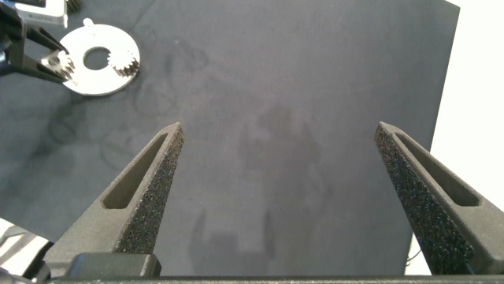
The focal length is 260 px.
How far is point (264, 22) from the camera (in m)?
0.53
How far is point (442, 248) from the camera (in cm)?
7.8
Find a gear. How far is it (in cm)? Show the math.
Location: (123, 61)
Endpoints: (110, 66), (137, 62)
Apparent span = sqrt((137 - 110)**2 + (66 - 62)**2) = 27 px
Physical span ~ 4.4 cm
Distance from the camera = focal length * physical span / apparent span = 260 * 4.4 / 27 = 42.4 cm
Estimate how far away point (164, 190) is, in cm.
10.1
